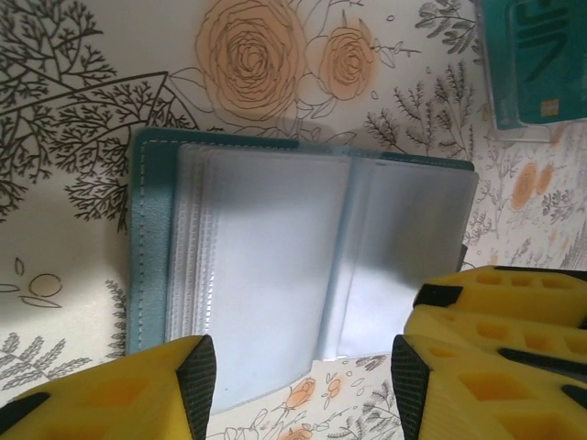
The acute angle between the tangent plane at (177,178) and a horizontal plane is 42 deg.
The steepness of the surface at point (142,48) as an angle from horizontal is 0 deg.
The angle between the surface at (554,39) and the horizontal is 66 deg.
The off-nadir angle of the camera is 42 deg.
